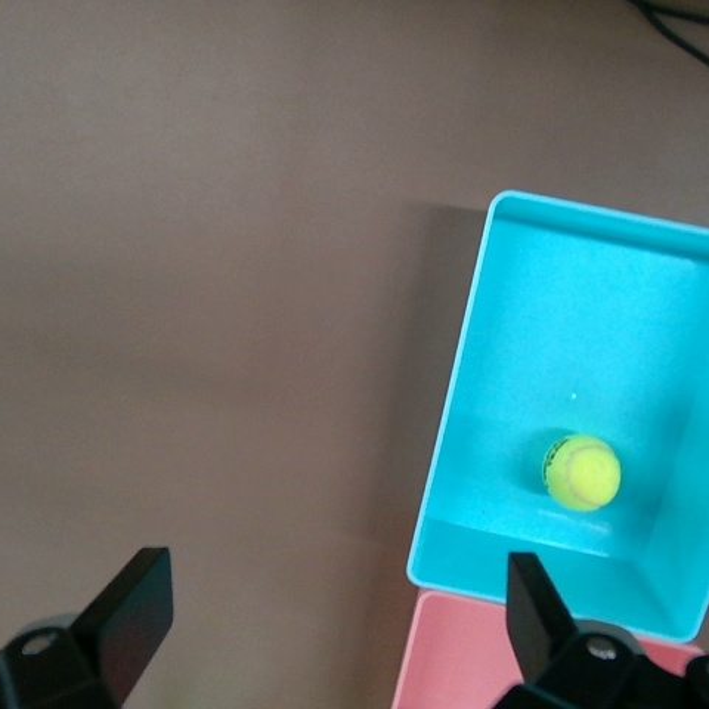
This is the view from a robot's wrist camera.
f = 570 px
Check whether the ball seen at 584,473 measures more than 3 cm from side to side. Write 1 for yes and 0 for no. 1
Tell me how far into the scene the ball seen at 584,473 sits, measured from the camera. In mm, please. About 480 mm.
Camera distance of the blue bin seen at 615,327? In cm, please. The blue bin seen at 615,327 sits about 51.2 cm away.
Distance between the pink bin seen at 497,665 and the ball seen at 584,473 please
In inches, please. I get 9.9 in.
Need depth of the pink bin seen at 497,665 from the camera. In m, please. Close to 0.587 m.
